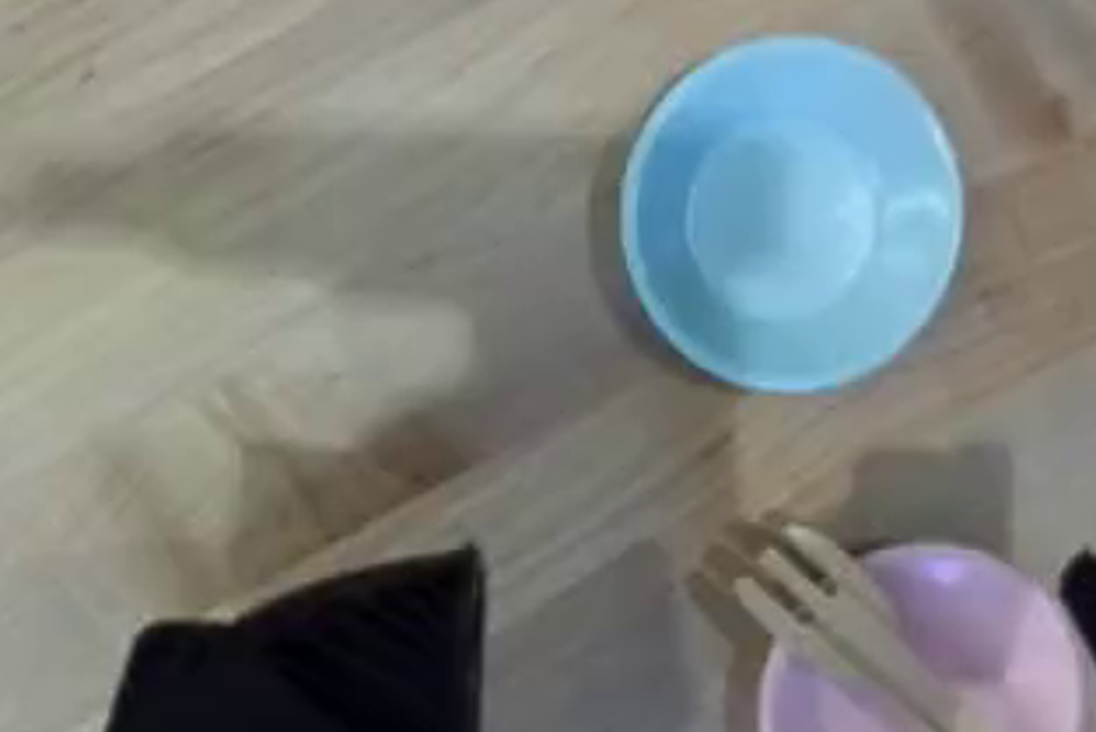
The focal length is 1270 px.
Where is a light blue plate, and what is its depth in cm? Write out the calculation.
Location: (793, 169)
Edges: (791, 40), (791, 390)
Size in pixels = 390 - 40 = 350 px
Physical size ≈ 7.8 cm
Depth = focal length * physical size / size in pixels = 1270 * 7.8 / 350 = 28.3 cm
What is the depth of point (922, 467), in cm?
31.1
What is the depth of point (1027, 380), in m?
0.311
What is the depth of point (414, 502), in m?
0.301
